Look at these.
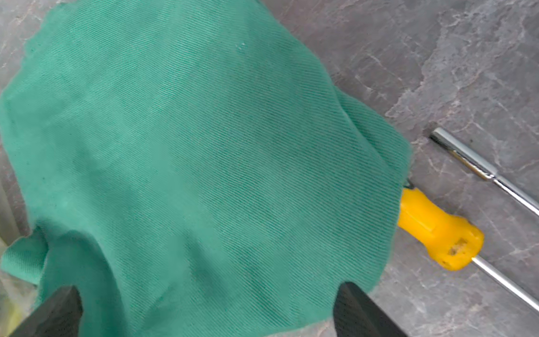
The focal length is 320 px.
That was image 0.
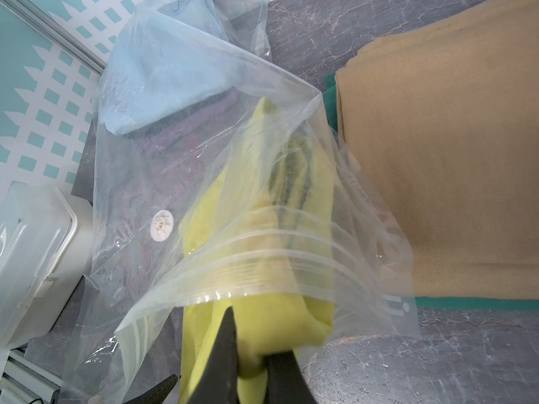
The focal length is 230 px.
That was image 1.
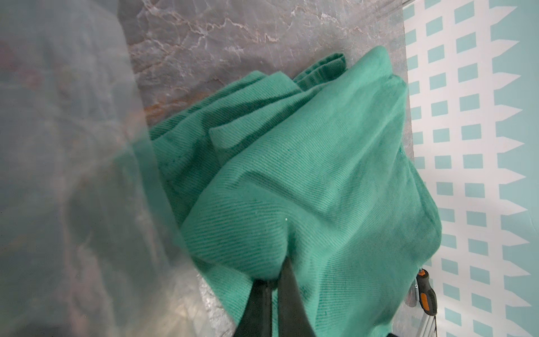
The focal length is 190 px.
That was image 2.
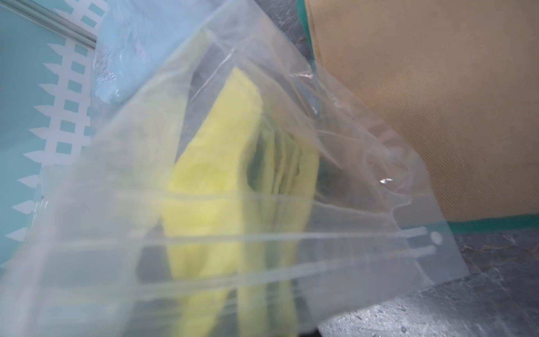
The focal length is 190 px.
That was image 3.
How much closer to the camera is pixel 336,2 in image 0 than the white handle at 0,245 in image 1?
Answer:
122 mm
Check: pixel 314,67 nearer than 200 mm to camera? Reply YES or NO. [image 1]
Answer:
NO
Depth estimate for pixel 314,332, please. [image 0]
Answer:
roughly 222 mm
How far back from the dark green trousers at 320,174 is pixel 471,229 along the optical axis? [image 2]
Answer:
roughly 310 mm
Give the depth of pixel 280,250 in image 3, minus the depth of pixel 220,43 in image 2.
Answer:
31 mm
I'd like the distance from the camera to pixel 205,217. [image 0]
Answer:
roughly 198 mm
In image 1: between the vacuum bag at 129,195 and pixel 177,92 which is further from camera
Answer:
the vacuum bag at 129,195
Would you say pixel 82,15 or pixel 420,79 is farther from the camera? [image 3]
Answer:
pixel 82,15
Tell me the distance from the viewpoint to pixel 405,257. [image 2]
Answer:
roughly 223 mm
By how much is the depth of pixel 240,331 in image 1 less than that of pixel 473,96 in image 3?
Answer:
40 mm
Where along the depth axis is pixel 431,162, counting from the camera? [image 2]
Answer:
roughly 482 mm
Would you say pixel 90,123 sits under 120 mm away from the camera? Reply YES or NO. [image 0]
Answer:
NO
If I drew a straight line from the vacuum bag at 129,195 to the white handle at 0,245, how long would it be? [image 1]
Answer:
roughly 210 mm
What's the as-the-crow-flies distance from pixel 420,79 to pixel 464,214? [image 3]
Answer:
roughly 83 mm
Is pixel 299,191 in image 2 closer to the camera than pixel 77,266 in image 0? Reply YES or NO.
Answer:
YES
